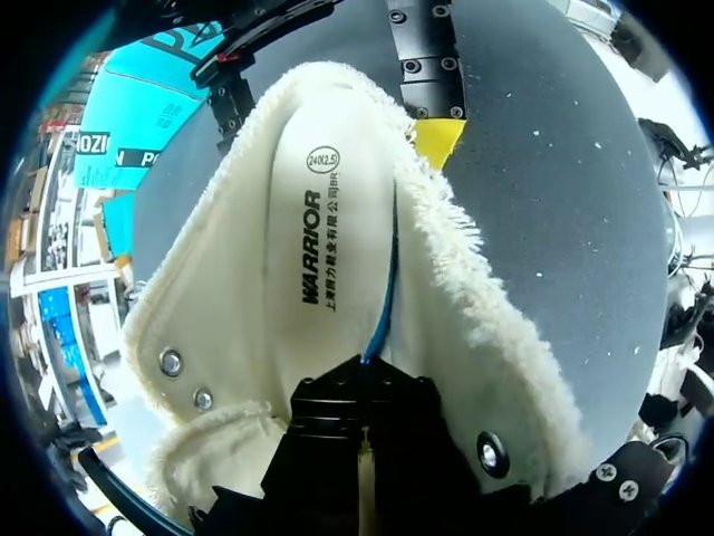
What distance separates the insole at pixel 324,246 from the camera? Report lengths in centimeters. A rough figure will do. The distance between the lens and the insole at pixel 324,246 is 9 centimeters.
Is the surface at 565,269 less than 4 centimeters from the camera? no
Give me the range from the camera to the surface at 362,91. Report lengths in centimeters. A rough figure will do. The surface at 362,91 lies at roughly 8 centimeters from the camera.
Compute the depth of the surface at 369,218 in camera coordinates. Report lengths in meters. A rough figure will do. The surface at 369,218 lies at roughly 0.09 meters from the camera.
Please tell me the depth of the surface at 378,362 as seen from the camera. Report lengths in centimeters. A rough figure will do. The camera is separated from the surface at 378,362 by 10 centimeters.
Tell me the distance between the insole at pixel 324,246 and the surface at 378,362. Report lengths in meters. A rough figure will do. The vector from the insole at pixel 324,246 to the surface at 378,362 has a length of 0.05 meters.
